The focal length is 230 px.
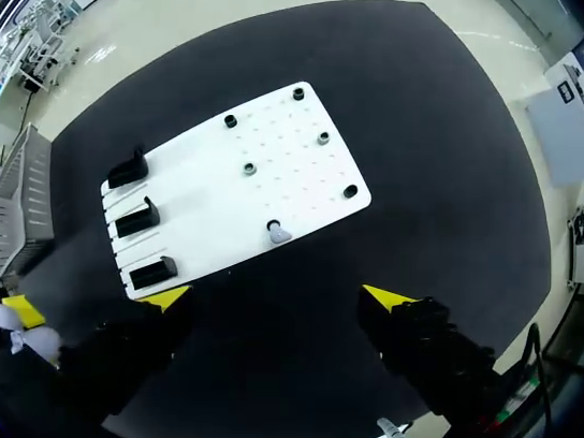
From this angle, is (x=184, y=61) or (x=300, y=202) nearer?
(x=300, y=202)

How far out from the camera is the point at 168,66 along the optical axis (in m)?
0.246

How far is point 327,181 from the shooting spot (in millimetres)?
220

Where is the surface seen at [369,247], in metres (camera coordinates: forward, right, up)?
(0.218, 0.078, -0.029)

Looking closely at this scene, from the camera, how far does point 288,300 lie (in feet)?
0.702

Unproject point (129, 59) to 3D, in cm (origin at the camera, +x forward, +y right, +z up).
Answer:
(25.4, -29.4, 28.9)

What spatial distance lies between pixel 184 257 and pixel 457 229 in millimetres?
310

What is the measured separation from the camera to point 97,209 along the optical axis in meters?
0.225

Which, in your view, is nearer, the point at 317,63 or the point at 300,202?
the point at 300,202

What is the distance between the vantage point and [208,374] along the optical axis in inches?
8.10

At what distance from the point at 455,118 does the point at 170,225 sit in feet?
1.265

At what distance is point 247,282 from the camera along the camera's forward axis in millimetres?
216

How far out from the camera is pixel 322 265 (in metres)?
0.217

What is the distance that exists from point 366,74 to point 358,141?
103 mm

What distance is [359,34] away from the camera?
244mm

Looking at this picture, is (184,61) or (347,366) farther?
(184,61)

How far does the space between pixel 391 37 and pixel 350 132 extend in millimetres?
212

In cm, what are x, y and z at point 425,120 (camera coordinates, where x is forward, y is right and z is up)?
(23.0, 16.9, 12.1)

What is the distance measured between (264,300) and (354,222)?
11.8cm

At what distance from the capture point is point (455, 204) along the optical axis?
0.220m

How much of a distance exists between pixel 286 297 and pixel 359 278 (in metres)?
0.075
